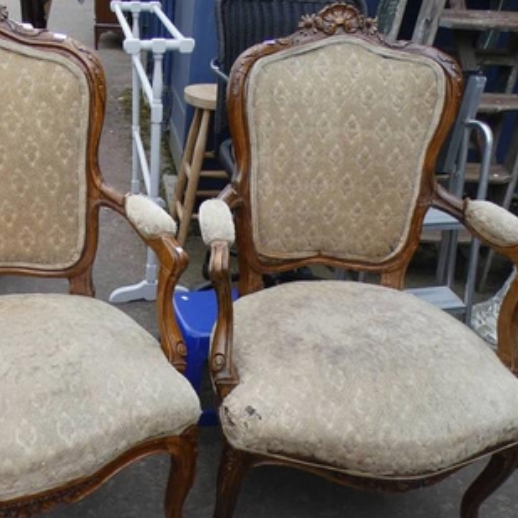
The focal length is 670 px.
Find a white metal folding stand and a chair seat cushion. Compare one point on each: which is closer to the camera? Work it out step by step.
White metal folding stand: pixel (156, 119), depth ≈ 169.8 cm
Chair seat cushion: pixel (0, 403), depth ≈ 100.3 cm
Depths: 100.3 < 169.8
Answer: chair seat cushion
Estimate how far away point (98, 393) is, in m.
1.046
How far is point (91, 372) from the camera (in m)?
1.069
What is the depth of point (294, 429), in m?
1.058
